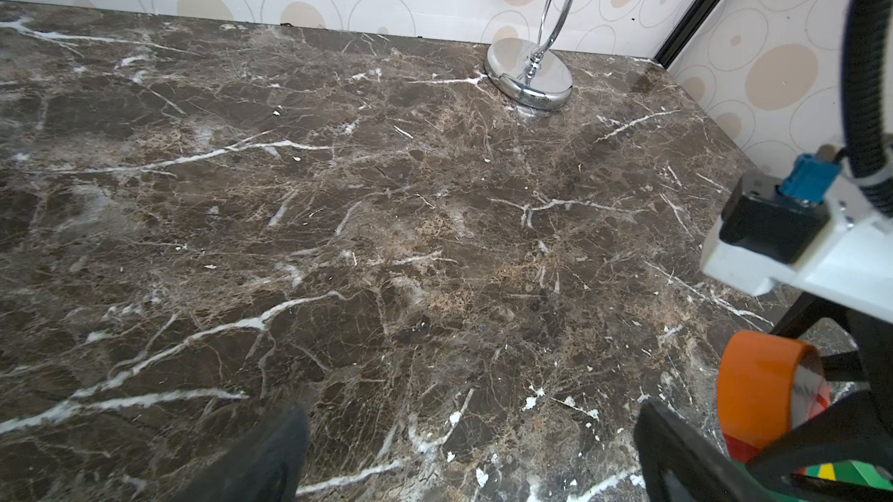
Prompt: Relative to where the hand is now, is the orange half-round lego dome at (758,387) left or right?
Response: right

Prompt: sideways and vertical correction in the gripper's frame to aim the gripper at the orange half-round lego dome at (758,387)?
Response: 156 millimeters right / 61 millimeters down

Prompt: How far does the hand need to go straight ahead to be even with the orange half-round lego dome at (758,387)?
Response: 62 millimeters

